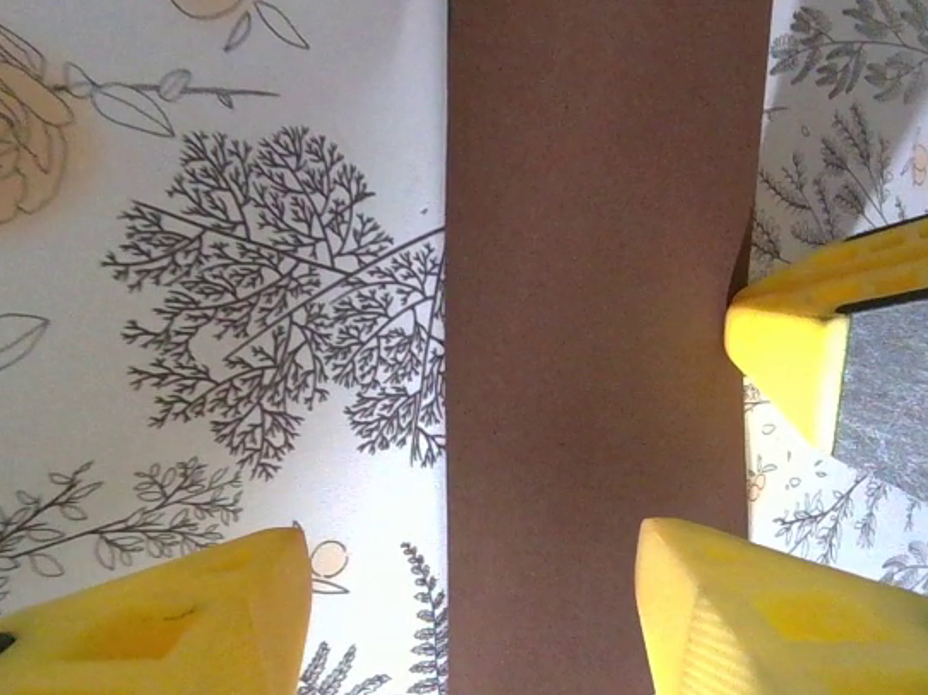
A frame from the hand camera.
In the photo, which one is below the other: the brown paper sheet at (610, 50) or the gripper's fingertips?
the gripper's fingertips
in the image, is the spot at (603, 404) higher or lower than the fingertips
higher
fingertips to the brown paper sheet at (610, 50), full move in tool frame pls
right 3.2 cm, up 5.9 cm, forward 9.3 cm
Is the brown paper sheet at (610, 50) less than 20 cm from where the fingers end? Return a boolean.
true
